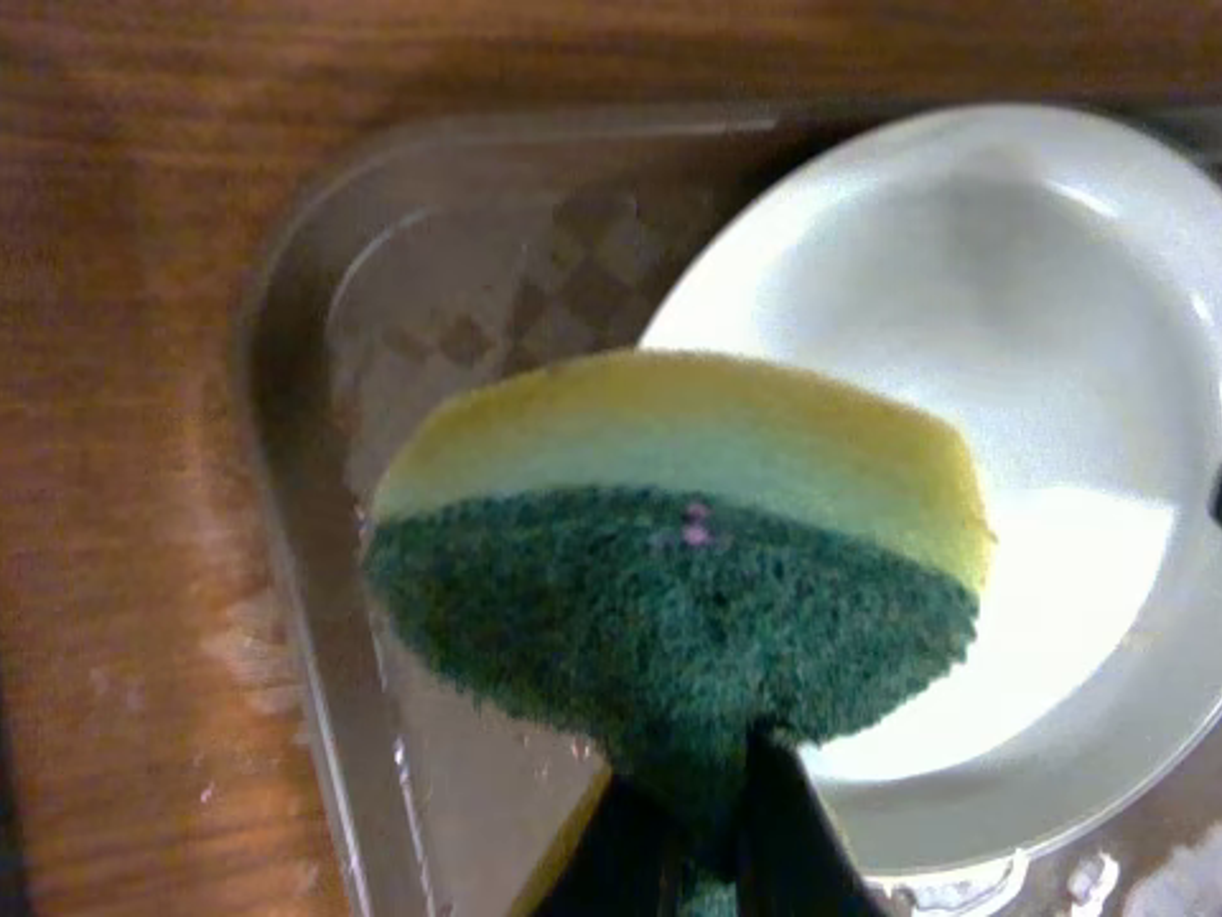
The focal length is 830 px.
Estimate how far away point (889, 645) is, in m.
0.074
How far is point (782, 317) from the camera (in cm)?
19.2
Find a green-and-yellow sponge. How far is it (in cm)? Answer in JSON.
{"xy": [678, 556], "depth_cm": 6.6}
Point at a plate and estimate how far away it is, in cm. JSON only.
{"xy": [1001, 263], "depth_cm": 20.1}
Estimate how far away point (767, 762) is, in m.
0.077
